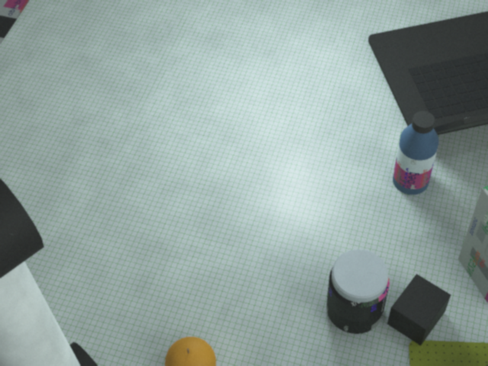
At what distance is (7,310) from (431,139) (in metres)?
0.67

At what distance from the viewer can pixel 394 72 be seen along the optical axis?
1384mm

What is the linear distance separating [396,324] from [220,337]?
9.21 inches

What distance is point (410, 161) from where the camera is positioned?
46.92 inches

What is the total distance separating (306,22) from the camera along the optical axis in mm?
1477

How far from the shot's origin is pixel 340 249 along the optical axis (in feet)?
3.95

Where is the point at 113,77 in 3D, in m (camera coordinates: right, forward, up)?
(-0.219, 1.415, 0.178)

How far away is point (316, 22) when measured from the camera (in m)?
1.48

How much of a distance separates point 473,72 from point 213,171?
462mm

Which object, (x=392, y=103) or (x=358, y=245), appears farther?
(x=392, y=103)

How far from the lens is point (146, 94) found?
1.39m

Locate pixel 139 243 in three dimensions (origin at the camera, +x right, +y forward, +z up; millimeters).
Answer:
(-151, 1220, -88)

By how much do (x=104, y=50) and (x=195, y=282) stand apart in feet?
1.61

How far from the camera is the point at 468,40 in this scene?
142.1cm

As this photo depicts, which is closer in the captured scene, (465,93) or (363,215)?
(363,215)

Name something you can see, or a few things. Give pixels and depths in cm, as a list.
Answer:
- box [418, 309]: 108.7 cm

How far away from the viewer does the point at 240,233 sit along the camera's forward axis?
122.4 cm
